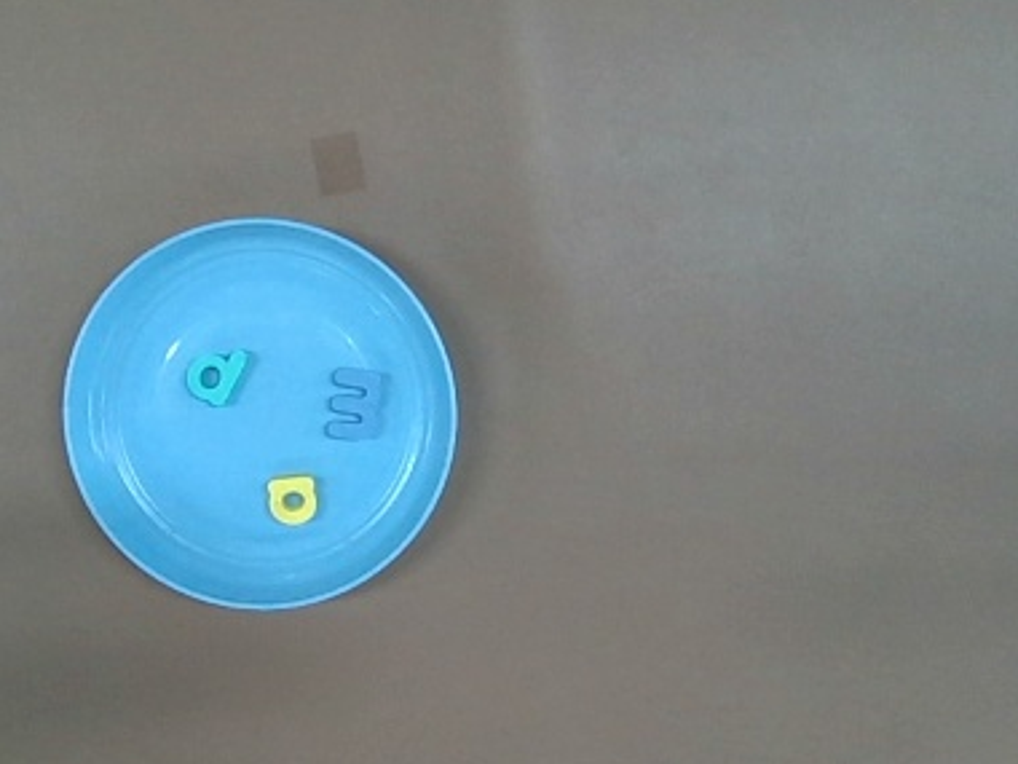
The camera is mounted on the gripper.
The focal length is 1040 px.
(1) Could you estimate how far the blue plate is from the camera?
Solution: 54.1 cm
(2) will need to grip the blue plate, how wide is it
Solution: 19.7 cm
